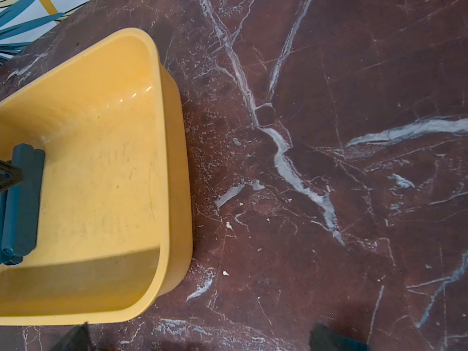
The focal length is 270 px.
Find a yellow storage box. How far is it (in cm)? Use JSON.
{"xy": [98, 112], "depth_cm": 35.9}
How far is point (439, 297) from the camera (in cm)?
17.7
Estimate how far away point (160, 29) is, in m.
0.344
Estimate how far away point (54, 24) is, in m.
0.493
